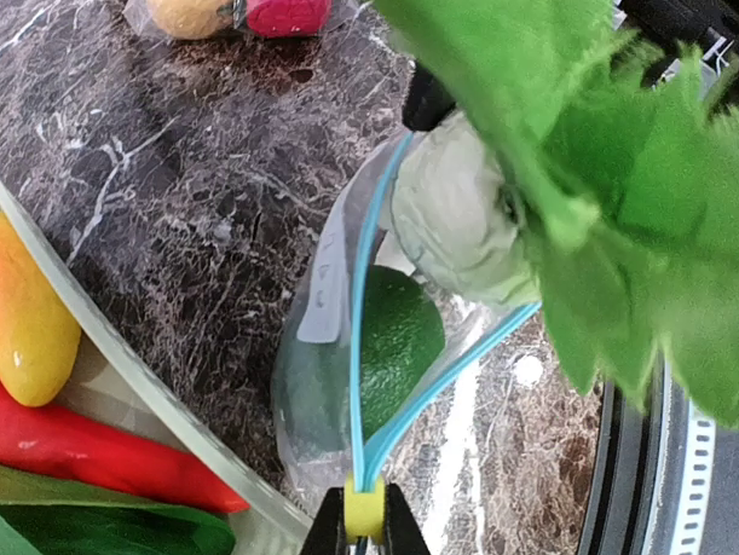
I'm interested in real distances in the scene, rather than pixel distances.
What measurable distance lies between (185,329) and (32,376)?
84 millimetres

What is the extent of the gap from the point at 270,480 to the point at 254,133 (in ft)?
0.668

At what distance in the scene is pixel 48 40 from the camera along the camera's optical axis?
25.8 cm

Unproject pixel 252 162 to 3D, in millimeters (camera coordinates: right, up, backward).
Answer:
(-71, 70, -240)

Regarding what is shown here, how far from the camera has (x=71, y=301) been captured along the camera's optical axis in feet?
0.376

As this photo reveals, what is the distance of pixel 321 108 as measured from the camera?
0.263m

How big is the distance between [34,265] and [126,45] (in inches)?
8.92

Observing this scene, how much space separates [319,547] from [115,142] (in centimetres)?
27.0

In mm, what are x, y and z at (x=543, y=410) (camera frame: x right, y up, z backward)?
(100, -75, -215)

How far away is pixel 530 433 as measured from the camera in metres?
0.209

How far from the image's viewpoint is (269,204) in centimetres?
23.2

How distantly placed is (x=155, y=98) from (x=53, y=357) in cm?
19.4

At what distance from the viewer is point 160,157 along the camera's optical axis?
23.2cm

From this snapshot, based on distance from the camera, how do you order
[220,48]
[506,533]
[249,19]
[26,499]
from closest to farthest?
[26,499], [506,533], [249,19], [220,48]

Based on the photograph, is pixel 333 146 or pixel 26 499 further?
pixel 333 146

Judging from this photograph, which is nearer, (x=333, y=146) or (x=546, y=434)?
(x=546, y=434)

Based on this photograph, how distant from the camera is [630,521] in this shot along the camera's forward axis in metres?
0.196

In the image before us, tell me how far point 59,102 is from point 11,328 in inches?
8.13

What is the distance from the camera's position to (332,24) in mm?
300

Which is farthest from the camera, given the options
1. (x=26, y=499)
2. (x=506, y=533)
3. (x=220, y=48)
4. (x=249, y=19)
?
(x=220, y=48)

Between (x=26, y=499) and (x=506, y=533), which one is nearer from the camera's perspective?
(x=26, y=499)

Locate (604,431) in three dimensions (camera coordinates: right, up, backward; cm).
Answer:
(14.5, -9.3, -21.5)

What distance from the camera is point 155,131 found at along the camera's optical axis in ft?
0.781
